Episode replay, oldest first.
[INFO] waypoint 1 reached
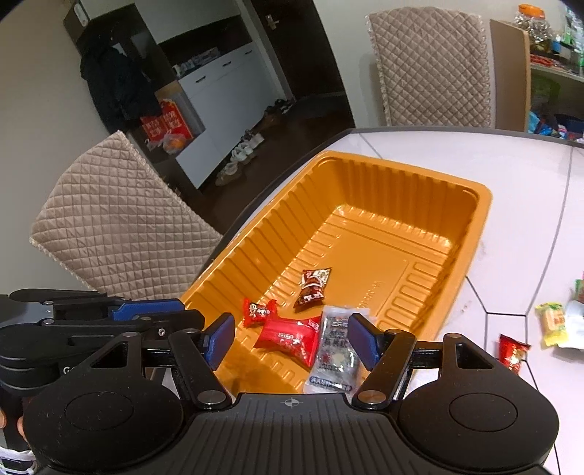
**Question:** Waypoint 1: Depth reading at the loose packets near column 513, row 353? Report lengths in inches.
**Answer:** I'd estimate 6.2 inches.

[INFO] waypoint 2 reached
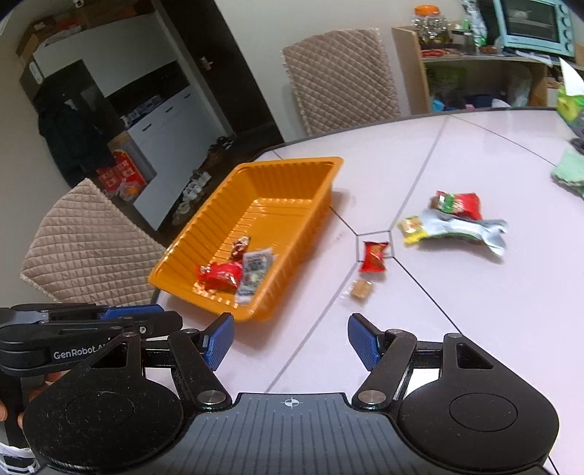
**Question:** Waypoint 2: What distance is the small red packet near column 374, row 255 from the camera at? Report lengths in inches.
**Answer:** I'd say 12.1 inches.

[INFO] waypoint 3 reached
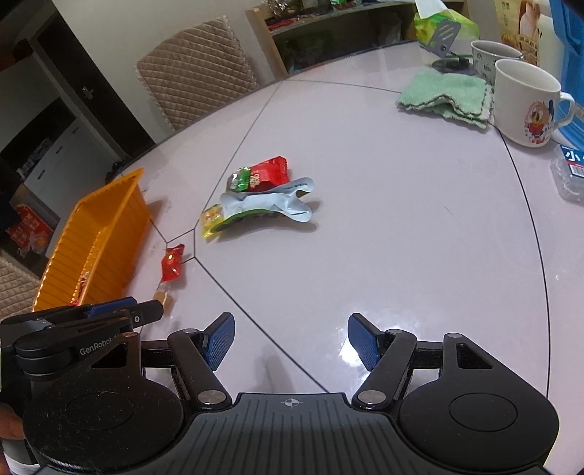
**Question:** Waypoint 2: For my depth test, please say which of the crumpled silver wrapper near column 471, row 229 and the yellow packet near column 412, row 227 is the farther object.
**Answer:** The yellow packet is further.

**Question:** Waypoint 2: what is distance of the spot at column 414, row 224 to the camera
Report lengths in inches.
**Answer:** Depth: 12.6 inches.

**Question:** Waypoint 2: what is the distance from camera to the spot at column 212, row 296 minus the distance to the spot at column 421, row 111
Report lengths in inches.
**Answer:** That's about -22.0 inches.

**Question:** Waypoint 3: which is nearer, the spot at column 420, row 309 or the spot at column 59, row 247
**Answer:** The spot at column 420, row 309, I think.

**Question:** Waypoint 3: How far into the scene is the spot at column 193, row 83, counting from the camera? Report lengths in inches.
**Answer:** Maybe 36.2 inches.

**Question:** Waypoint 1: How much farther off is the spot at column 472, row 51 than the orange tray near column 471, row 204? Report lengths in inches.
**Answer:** The spot at column 472, row 51 is farther by 14.5 inches.

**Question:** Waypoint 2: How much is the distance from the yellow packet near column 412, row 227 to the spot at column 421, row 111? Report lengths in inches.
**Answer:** That's roughly 36.8 inches.

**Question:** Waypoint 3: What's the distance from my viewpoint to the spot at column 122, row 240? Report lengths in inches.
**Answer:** The camera is 12.1 inches from the spot at column 122, row 240.

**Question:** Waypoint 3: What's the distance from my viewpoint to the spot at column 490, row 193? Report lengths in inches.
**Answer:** 8.1 inches from the camera.

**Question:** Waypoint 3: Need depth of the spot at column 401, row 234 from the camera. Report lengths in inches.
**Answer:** Around 8.7 inches.

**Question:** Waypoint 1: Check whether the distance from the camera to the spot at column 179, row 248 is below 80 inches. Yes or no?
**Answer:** Yes.

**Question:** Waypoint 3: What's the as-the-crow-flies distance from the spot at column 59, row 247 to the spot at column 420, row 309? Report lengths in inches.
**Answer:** Close to 20.9 inches.

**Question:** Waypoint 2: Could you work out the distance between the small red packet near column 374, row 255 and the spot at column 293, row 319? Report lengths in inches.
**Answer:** Best guess: 4.7 inches.

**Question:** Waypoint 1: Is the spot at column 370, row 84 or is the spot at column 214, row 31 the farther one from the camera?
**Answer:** The spot at column 214, row 31 is the more distant one.

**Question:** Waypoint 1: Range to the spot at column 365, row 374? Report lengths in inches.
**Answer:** The depth is 8.2 inches.

